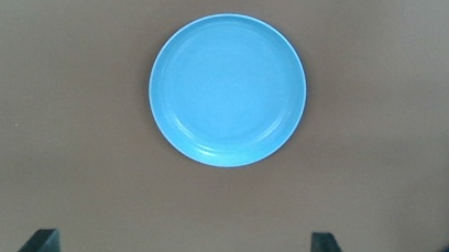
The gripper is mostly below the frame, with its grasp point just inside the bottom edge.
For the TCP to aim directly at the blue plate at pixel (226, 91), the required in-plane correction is 1.0 in right and 0.3 in up.
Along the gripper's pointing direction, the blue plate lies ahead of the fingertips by 15.5 in.
